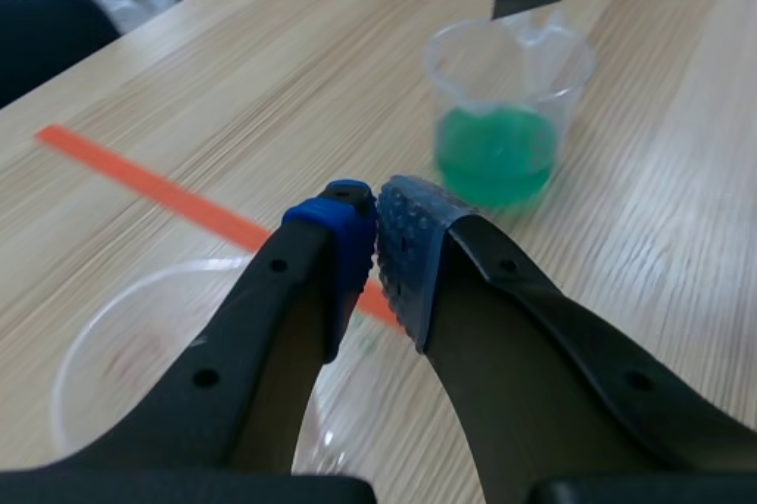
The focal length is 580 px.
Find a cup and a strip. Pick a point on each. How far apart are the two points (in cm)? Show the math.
Cup: pixel (510, 77), depth: about 38.3 cm
Strip: pixel (170, 195), depth: about 39.8 cm
Difference in the image plane: about 24.2 cm
Depth difference = 39.8 - 38.3 = 1.5 cm
Distance = sqrt(difference in the image plane^2 + depth difference^2) = sqrt(24.2^2 + 1.5^2) = 24.2 cm
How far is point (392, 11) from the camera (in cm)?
56.0
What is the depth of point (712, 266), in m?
0.311
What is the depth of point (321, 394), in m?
0.280
